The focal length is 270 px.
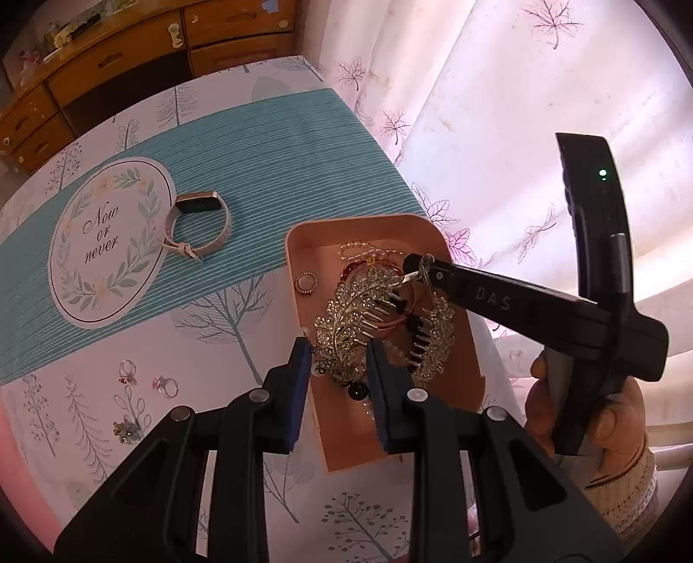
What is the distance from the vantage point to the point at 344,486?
17.3 cm

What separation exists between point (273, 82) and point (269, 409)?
40.1cm

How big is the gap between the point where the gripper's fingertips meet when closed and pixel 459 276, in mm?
69

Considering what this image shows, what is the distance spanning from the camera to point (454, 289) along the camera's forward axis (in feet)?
0.42

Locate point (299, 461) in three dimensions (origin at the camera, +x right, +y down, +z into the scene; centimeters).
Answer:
(-3.2, 15.6, 17.6)

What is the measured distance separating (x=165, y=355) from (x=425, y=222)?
0.25 m

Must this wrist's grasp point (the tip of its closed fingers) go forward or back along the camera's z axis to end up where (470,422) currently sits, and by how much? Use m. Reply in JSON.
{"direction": "back", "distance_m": 0.066}

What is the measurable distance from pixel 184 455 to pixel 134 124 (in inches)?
16.21

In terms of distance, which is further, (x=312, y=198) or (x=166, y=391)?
(x=312, y=198)

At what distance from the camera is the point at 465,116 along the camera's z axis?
24.8 cm

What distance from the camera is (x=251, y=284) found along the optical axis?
0.709 feet

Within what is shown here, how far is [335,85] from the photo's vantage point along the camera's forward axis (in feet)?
1.78

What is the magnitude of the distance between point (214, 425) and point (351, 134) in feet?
1.02

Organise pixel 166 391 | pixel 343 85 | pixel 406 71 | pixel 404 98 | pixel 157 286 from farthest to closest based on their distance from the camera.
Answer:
pixel 343 85 > pixel 404 98 > pixel 406 71 > pixel 157 286 > pixel 166 391

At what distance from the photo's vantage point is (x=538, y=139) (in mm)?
202

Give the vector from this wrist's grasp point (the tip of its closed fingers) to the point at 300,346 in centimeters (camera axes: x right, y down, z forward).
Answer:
(-1.6, -0.3, -2.2)

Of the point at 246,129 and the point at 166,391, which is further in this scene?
the point at 246,129

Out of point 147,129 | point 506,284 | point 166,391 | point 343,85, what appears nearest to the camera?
point 506,284

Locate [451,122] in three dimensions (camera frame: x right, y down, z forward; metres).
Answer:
(0.138, -0.183, 0.267)

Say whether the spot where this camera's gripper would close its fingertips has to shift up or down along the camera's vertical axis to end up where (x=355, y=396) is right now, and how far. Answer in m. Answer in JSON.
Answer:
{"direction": "down", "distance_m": 0.061}

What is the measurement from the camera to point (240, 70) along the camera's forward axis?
0.31 m

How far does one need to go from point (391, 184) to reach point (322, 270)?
0.13 metres

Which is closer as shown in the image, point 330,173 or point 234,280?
point 234,280

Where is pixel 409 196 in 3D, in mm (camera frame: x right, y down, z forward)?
(77, -81, 273)

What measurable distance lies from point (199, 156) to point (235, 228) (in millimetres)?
108

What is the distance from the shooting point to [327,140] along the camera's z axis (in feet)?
0.92

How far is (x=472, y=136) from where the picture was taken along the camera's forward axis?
26.2 centimetres
